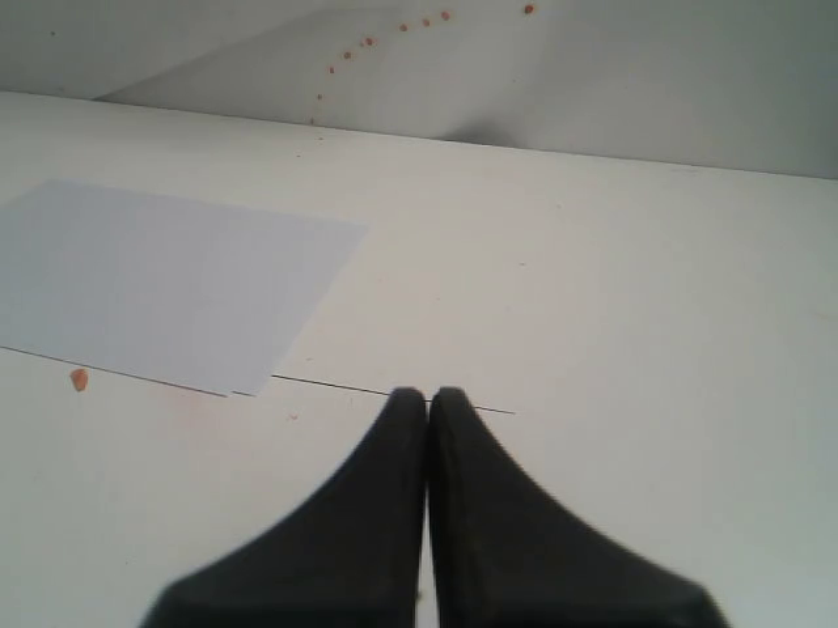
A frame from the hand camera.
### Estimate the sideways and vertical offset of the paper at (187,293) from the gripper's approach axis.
Left by 15.9 cm, down by 8.9 cm

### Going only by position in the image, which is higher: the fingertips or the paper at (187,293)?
The paper at (187,293)

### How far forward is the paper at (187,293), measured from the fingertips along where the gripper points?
About 32.6 cm

